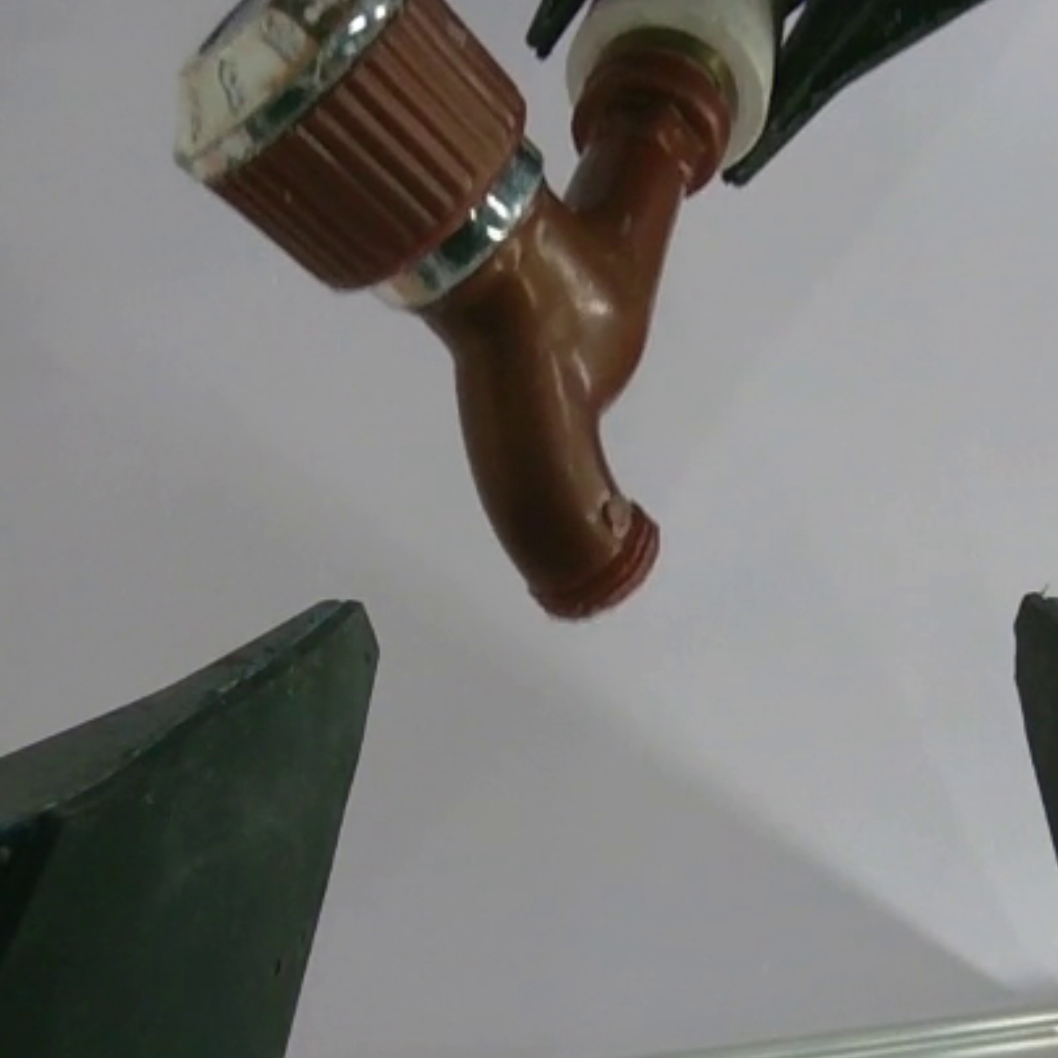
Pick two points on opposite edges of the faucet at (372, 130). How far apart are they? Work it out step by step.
Actual span ≈ 7.3 cm
Opposite edges: (186, 68), (671, 230)
Span in pixels = sqrt((671 - 186)^2 + (230 - 68)^2) = 511 px
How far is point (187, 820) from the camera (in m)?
0.096
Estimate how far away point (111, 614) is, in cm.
67.9
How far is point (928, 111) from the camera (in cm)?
75.4
